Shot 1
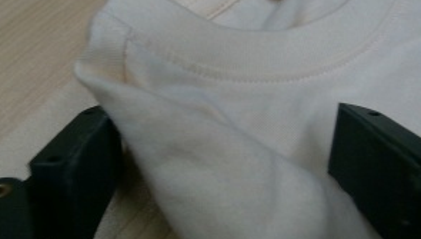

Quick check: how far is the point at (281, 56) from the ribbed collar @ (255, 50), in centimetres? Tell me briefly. Estimated: 1 cm.
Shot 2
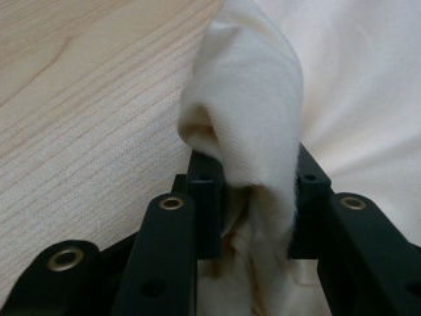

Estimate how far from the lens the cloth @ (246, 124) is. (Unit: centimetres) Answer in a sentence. It's roughly 8 cm from the lens.
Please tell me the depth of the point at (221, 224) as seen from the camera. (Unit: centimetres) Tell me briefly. Roughly 8 cm.
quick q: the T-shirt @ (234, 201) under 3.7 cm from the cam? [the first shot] No.
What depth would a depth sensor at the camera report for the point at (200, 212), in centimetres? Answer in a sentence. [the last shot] The depth is 8 cm.
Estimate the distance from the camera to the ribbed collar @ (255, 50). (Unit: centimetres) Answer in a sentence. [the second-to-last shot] That's 11 cm.
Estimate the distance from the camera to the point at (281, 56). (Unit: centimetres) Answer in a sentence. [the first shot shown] It's about 10 cm away.
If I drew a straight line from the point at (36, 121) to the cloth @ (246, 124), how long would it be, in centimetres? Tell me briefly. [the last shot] Around 9 cm.
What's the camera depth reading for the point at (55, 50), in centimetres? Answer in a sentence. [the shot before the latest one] It's roughly 12 cm from the lens.
